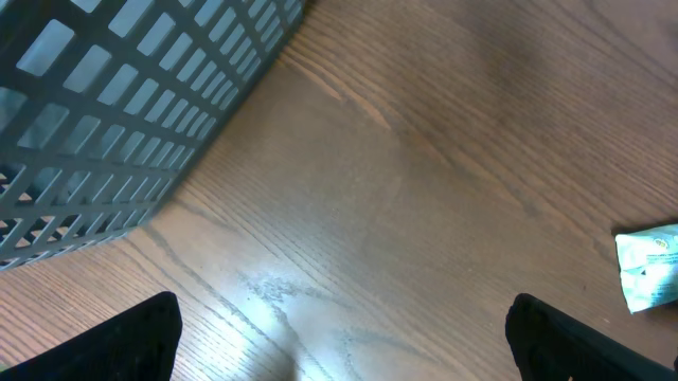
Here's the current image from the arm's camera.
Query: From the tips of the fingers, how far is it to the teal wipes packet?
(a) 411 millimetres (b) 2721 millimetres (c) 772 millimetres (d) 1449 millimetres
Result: a
